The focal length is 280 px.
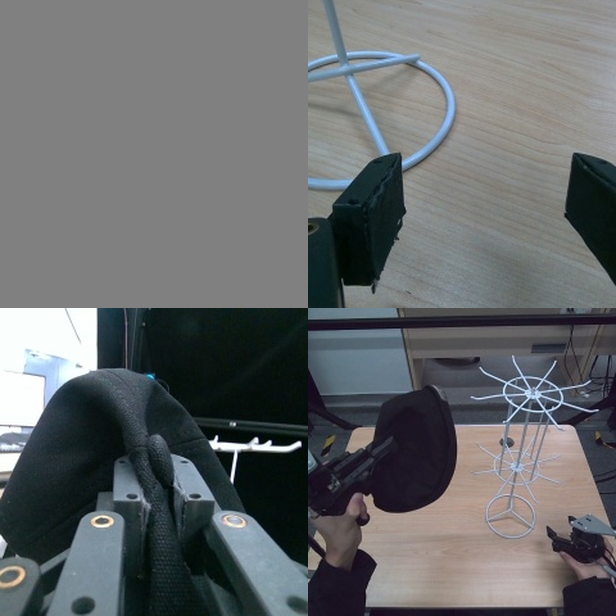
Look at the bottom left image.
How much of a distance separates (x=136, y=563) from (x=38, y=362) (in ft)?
10.447

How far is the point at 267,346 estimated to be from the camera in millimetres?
1113

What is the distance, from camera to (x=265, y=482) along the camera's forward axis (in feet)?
3.839

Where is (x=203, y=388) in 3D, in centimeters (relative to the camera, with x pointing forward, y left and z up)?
(128.0, -21.6, 33.1)

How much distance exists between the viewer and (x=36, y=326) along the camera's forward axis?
2.691 m

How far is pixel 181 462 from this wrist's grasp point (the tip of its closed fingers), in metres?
0.017

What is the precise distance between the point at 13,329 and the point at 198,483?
304.3 cm

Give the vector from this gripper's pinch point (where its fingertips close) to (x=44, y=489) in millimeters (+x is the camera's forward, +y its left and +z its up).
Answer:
(17, 50, -6)

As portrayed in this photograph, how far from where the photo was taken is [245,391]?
1.177 meters

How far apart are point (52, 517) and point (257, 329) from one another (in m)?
1.219

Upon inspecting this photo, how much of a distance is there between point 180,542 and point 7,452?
1783mm

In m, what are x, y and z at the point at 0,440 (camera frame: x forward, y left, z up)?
(1.862, 1.089, 0.151)

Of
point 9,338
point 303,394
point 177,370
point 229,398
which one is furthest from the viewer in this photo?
point 9,338

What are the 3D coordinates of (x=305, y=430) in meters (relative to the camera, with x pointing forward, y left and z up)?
(1.067, -0.541, 0.113)

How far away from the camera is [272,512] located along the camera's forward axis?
3.824 feet

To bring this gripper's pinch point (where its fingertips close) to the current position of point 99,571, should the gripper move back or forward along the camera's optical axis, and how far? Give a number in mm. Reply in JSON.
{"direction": "back", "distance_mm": 57}

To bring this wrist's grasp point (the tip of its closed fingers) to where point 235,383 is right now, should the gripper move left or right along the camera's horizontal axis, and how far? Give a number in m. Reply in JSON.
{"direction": "right", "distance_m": 0.336}

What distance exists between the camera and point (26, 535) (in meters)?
0.137

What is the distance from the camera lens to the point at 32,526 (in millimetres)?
135

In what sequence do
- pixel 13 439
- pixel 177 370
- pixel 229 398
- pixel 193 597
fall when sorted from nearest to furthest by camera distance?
1. pixel 193 597
2. pixel 229 398
3. pixel 177 370
4. pixel 13 439

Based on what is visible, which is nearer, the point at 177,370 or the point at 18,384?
the point at 177,370

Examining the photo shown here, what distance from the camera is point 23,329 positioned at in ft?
8.490

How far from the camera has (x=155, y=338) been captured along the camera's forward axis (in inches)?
54.94

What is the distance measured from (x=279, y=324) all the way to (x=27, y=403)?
1486 mm

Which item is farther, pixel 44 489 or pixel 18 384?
pixel 18 384

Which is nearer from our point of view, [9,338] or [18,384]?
[18,384]

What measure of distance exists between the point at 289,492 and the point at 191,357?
70.6 cm
